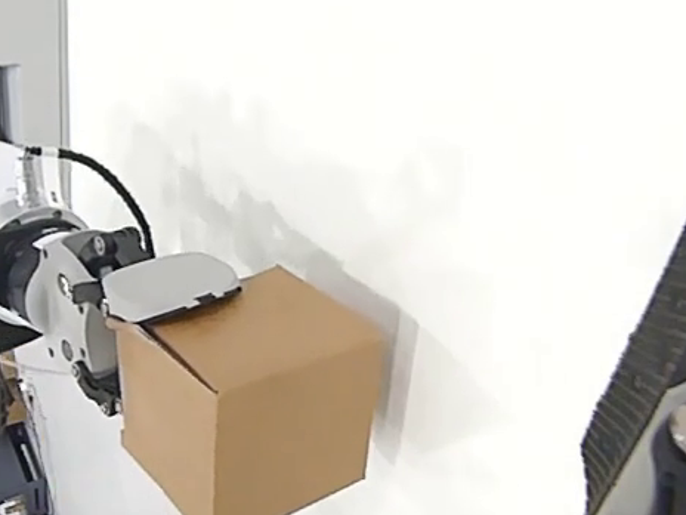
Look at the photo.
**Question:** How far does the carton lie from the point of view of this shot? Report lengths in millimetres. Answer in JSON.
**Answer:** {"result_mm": 271}

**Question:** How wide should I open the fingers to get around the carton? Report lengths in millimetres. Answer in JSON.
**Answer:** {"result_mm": 95}

